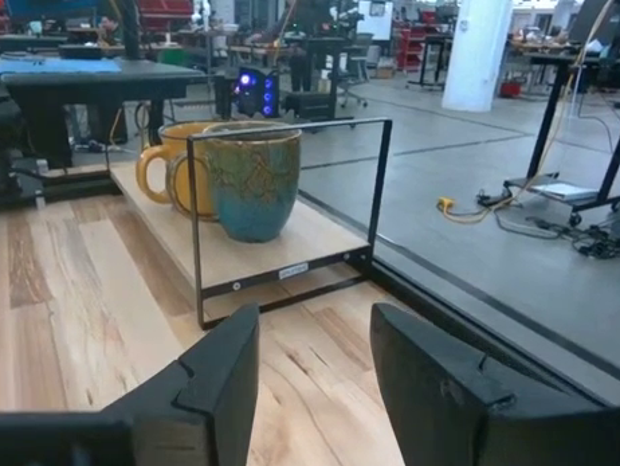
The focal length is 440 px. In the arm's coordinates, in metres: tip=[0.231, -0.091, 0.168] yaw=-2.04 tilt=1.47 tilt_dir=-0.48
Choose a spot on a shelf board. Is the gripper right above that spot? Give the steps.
Shelf board: pixel (313, 239)
Where the gripper would land: below the picture
Gap right in the picture ≈ 0.043 m
Gap up in the picture ≈ 0.351 m
Picture right, in the arm's axes = (cos(yaw), sin(yaw)) = (cos(-2.04), sin(-2.04)) = (-0.452, -0.892)
Picture up, in the arm's axes = (-sin(yaw), cos(yaw)) = (0.892, -0.452)
Move = gap right * picture right + gap up * picture up = 0.043 * (-0.452, -0.892) + 0.351 * (0.892, -0.452) = (0.294, -0.197) m
New position = tip + move = (0.231, -0.091) + (0.294, -0.197) = (0.525, -0.288) m
Length of the move = sqrt(0.294^2 + (-0.197)^2) = 0.354 m
Lined up (within 0.02 m)? 0.354 >= 0.02, so no
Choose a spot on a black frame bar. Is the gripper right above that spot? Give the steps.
Black frame bar: pixel (357, 257)
Where the gripper would land: below the picture
Gap right in the picture ≈ 0.097 m
Gap up in the picture ≈ 0.357 m
Picture right, in the arm's axes = (cos(yaw), sin(yaw)) = (cos(-2.04), sin(-2.04)) = (-0.452, -0.892)
Picture up, in the arm's axes = (-sin(yaw), cos(yaw)) = (0.892, -0.452)
Move = gap right * picture right + gap up * picture up = 0.097 * (-0.452, -0.892) + 0.357 * (0.892, -0.452) = (0.275, -0.248) m
New position = tip + move = (0.231, -0.091) + (0.275, -0.248) = (0.506, -0.339) m
Length of the move = sqrt(0.275^2 + (-0.248)^2) = 0.370 m
Lined up (within 0.02 m)? 0.370 >= 0.02, so no
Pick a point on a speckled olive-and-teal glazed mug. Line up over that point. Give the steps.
Speckled olive-and-teal glazed mug: pixel (252, 160)
Where the gripper would land: below the picture
Gap right in the picture ≈ -0.028 m
Gap up in the picture ≈ 0.320 m
Picture right, in the arm's axes = (cos(yaw), sin(yaw)) = (cos(-2.04), sin(-2.04)) = (-0.452, -0.892)
Picture up, in the arm's axes = (-sin(yaw), cos(yaw)) = (0.892, -0.452)
Move = gap right * picture right + gap up * picture up = -0.028 * (-0.452, -0.892) + 0.320 * (0.892, -0.452) = (0.298, -0.120) m
New position = tip + move = (0.231, -0.091) + (0.298, -0.120) = (0.529, -0.211) m
Length of the move = sqrt(0.298^2 + (-0.120)^2) = 0.321 m
Lined up before the move (within 0.02 m)? 0.321 >= 0.02, so no
